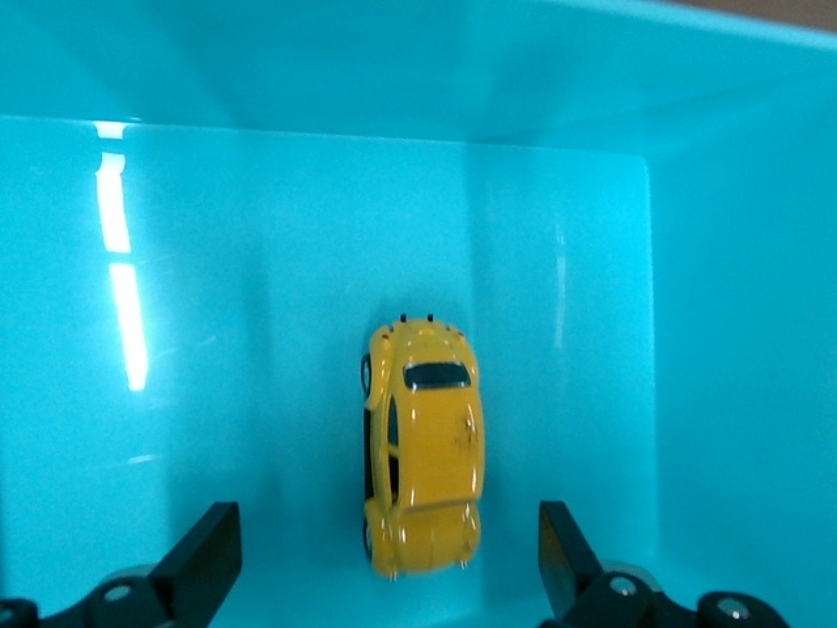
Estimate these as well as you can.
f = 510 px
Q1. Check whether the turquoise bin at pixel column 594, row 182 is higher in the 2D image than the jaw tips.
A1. Yes

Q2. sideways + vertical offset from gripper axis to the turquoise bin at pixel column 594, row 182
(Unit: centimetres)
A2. Right 9.1 cm; up 12.0 cm

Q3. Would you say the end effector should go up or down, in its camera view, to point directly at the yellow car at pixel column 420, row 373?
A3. Up

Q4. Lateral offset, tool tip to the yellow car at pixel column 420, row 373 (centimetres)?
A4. Right 1.0 cm

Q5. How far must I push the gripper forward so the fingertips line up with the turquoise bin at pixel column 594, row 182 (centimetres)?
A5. 8.4 cm

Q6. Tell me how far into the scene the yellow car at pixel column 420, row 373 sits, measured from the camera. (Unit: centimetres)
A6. 16.9 cm

